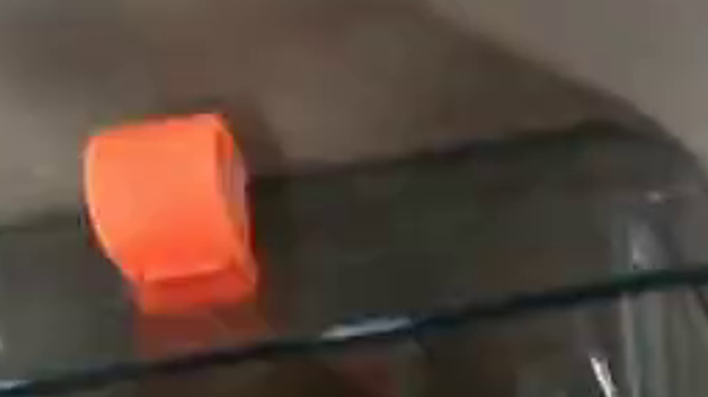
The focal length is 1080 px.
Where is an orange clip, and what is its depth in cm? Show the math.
Position in the image: (167, 206)
Edge pixels: (157, 118), (181, 313)
Span in pixels = √((181 - 157)² + (313 - 118)²) = 196 px
True span ≈ 2.2 cm
Depth = focal length · true span / span in pixels = 1080 · 2.2 / 196 = 12.1 cm
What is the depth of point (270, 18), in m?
0.13
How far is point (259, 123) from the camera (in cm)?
13.8
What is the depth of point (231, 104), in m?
0.14
